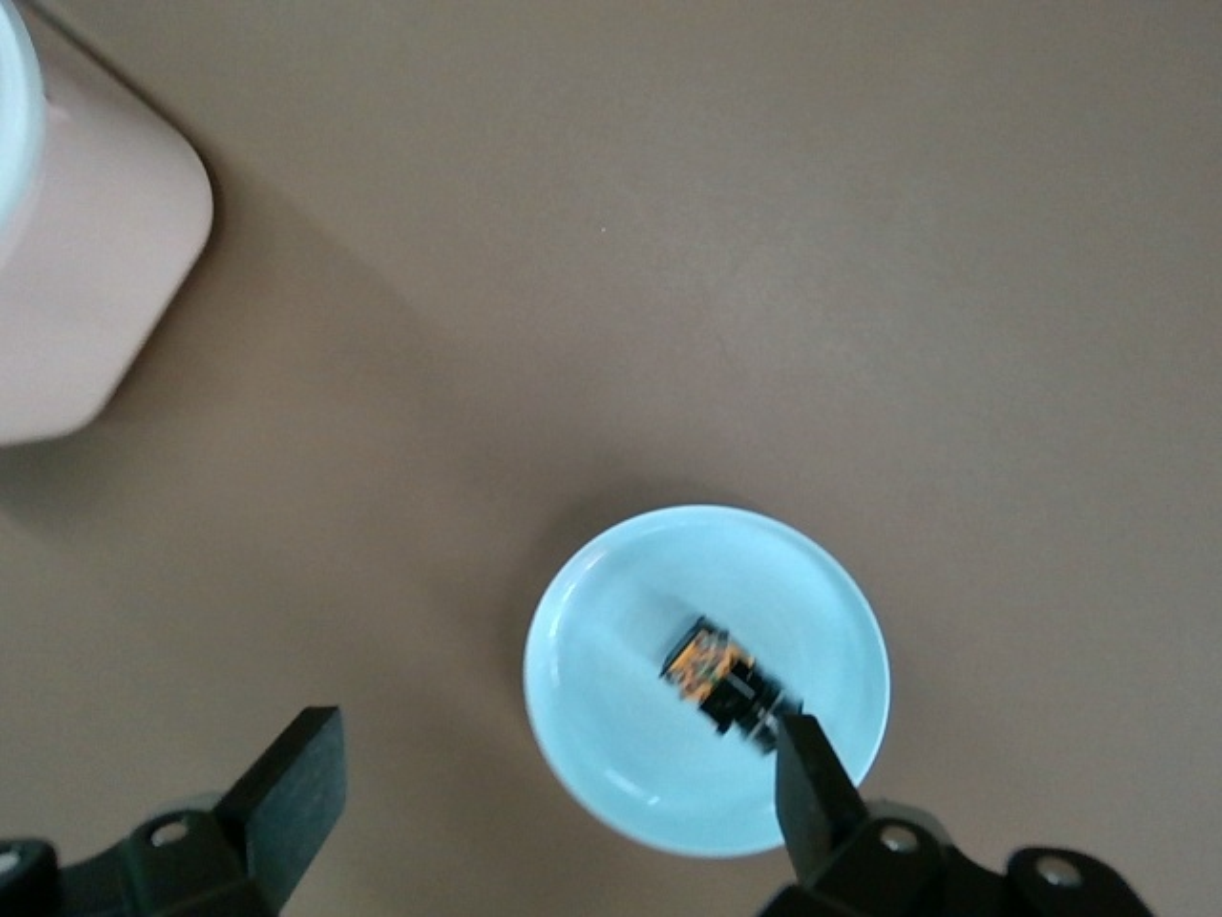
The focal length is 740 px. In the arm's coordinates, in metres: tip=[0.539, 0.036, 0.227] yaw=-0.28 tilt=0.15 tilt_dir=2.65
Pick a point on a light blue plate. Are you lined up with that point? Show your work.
Light blue plate: at (642, 759)
Going straight down, the gripper lands at: (655, 541)
Error right in the image ≈ -0.008 m
Error up in the image ≈ -0.120 m
Image right, in the arm's axes = (cos(yaw), sin(yaw)) = (cos(-0.28), sin(-0.28)) = (0.961, -0.276)
Image up, in the arm's axes = (-sin(yaw), cos(yaw)) = (0.276, 0.961)
Move = error right · image right + error up · image up = -0.008 · (0.961, -0.276) + (-0.120) · (0.276, 0.961) = (-0.041, -0.113) m
Target = tip + move = (0.539, 0.036) + (-0.041, -0.113) = (0.498, -0.077) m
Length of the move = √((-0.041)² + (-0.113)²) = 0.120 m
Lined up (within 0.02 m)? 0.120 ≥ 0.02, so no
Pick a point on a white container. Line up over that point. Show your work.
White container: at (104, 190)
Going straight down, the gripper lands at: (655, 541)
Error right in the image ≈ -0.224 m
Error up in the image ≈ 0.163 m
Image right, in the arm's axes = (cos(yaw), sin(yaw)) = (cos(-0.28), sin(-0.28)) = (0.961, -0.276)
Image up, in the arm's axes = (-sin(yaw), cos(yaw)) = (0.276, 0.961)
Move = error right · image right + error up · image up = -0.224 · (0.961, -0.276) + 0.163 · (0.276, 0.961) = (-0.170, 0.218) m
Target = tip + move = (0.539, 0.036) + (-0.170, 0.218) = (0.369, 0.254) m
Length of the move = √((-0.170)² + 0.218²) = 0.276 m
Lined up already (within 0.02 m)? 0.276 ≥ 0.02, so no
